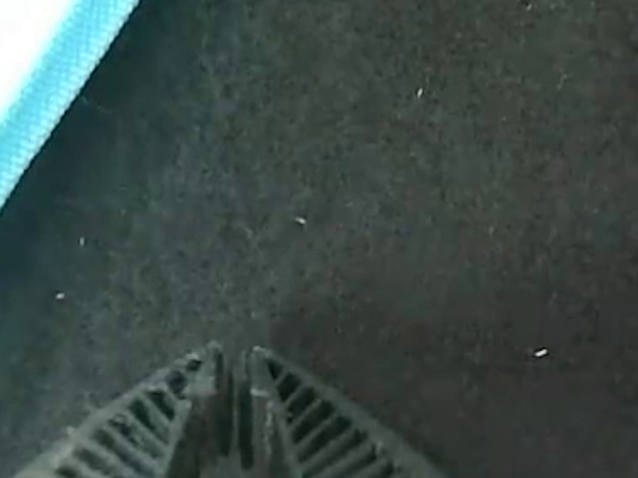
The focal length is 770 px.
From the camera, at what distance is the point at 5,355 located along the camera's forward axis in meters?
0.149

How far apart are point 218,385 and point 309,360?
0.98 inches

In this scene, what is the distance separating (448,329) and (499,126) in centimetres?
3.9

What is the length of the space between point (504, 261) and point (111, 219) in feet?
0.249

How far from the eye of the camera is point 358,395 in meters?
0.144

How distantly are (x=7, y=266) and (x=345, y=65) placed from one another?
7.7 centimetres

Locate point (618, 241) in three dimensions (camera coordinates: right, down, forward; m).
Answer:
(0.055, 0.001, 0.144)

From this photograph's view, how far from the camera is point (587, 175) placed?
5.70 inches

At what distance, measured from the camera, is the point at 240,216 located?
0.148 meters

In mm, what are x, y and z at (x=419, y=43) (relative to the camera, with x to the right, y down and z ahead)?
(19, -37, 148)

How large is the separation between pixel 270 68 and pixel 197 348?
5.6cm

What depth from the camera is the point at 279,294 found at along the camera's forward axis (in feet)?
0.482

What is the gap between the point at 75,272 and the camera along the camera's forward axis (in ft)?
0.491

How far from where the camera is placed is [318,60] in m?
0.150

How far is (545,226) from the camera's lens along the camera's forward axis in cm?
14.5

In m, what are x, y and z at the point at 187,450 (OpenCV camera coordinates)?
(-0.019, 0.031, 0.112)

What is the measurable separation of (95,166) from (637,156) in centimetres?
10.2

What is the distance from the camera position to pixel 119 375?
147 millimetres
